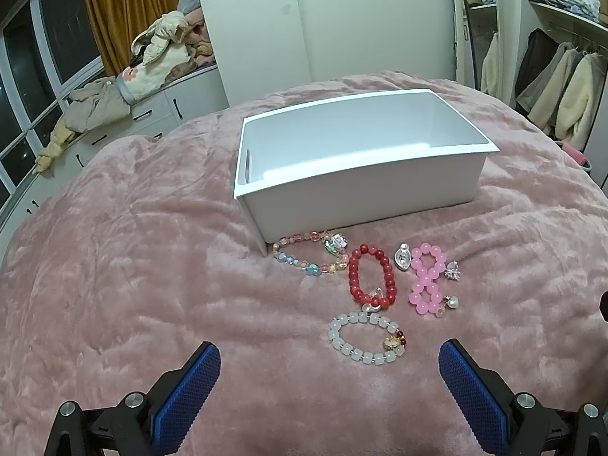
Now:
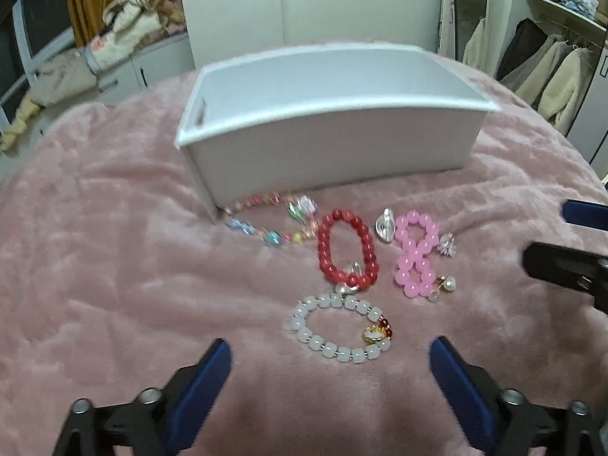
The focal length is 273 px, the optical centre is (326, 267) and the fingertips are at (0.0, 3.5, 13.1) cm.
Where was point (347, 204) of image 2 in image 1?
[372, 239]
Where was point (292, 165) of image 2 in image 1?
[327, 210]
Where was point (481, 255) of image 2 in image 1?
[482, 278]
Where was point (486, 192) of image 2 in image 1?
[490, 222]
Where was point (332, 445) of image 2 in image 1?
[357, 428]
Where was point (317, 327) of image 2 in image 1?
[348, 338]
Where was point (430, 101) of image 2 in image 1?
[440, 150]
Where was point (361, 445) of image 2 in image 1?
[380, 428]
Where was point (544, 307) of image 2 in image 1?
[537, 319]
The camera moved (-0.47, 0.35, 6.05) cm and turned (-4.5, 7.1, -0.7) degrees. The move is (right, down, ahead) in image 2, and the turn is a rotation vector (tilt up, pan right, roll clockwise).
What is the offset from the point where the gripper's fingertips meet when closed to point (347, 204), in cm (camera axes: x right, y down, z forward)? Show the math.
Same point in image 1: (372, 239)
Lens distortion: too large to triangulate
Depth ≈ 24.9 cm
Right of the camera ≈ 1.9 cm
Down from the camera ≈ -5.9 cm
Offset = (right, down, depth) - fingertips = (1.9, -5.9, 24.9) - (0.0, 3.5, 13.1) = (1.9, -9.4, 11.8) cm
Is that point where the fingertips would close? no
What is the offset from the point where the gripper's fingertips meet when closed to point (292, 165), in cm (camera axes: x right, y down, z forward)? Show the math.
Same point in image 1: (327, 210)
Lens distortion: too large to triangulate
Depth ≈ 22.7 cm
Right of the camera ≈ -3.1 cm
Down from the camera ≈ -8.9 cm
Offset = (right, down, depth) - fingertips = (-3.1, -8.9, 22.7) - (0.0, 3.5, 13.1) = (-3.1, -12.4, 9.6) cm
Is that point where the fingertips would close? no
